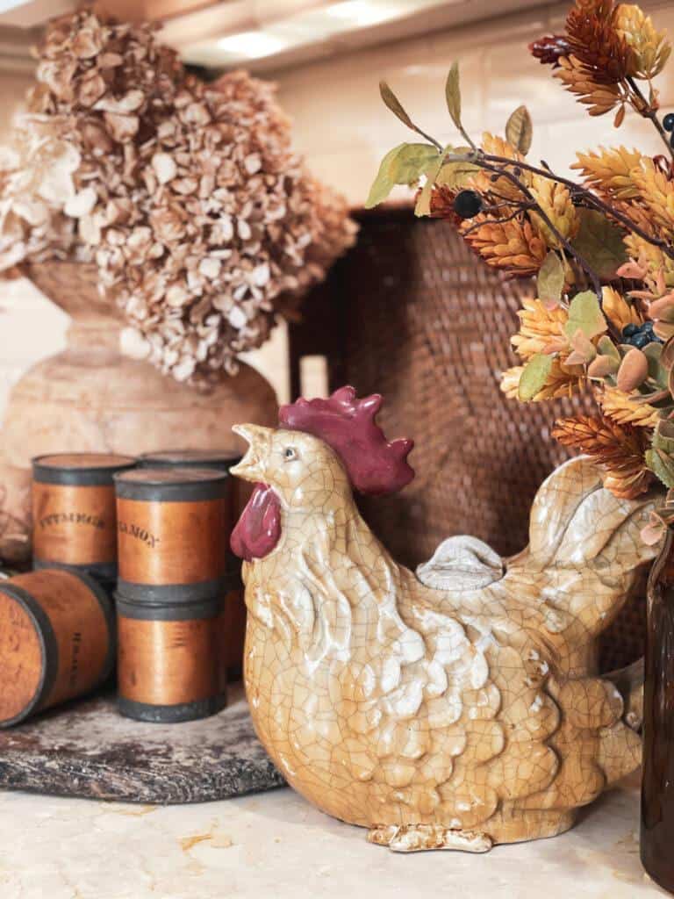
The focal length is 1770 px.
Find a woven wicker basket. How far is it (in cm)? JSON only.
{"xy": [441, 390], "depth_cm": 130.5}
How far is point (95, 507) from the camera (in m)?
1.160
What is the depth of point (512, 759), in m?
0.937
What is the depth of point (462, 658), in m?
0.938
